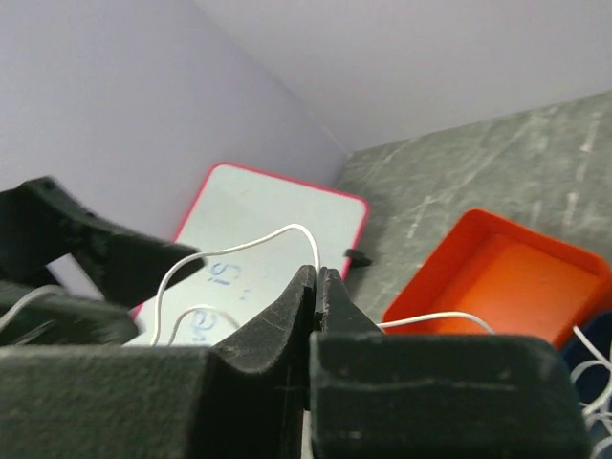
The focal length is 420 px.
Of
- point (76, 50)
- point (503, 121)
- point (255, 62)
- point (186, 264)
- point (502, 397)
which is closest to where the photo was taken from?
point (502, 397)

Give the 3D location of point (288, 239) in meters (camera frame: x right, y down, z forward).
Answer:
(-0.027, 0.016, 0.676)

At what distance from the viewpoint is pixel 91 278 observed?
10.83 inches

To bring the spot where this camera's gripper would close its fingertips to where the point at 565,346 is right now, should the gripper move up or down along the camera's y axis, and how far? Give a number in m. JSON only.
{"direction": "down", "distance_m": 0.077}

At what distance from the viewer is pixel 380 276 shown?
621 millimetres

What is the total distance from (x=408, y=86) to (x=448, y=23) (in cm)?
14.2

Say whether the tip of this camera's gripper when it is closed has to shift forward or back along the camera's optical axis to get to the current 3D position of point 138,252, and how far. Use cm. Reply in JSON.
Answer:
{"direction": "forward", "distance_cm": 11.3}

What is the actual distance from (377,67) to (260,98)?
10.30 inches

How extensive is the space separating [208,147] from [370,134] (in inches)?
12.58

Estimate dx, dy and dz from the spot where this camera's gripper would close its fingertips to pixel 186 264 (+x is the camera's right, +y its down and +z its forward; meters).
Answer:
(-0.077, 0.003, 0.110)

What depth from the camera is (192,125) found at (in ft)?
2.489

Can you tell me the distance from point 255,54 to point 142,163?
1.004ft

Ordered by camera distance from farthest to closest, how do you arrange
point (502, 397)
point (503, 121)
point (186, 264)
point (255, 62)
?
point (255, 62) > point (503, 121) > point (186, 264) > point (502, 397)

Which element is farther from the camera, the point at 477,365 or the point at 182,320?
the point at 182,320

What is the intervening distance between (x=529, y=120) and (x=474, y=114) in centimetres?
9.5

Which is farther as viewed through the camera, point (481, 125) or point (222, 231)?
point (222, 231)

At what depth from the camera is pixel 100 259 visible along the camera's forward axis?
0.880 ft

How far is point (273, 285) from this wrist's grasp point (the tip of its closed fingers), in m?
0.509

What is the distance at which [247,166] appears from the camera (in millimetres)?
754

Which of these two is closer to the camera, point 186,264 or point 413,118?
point 186,264

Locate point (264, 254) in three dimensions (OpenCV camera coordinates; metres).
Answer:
(-0.065, 0.040, 0.674)

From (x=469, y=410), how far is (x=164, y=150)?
76.1cm

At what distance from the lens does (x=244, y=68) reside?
81.4cm

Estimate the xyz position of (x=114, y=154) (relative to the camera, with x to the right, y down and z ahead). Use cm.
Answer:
(-30.6, -12.1, 68.7)

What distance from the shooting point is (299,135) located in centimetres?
88.4

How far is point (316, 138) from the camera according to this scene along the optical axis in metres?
0.907

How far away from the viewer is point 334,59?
0.714m
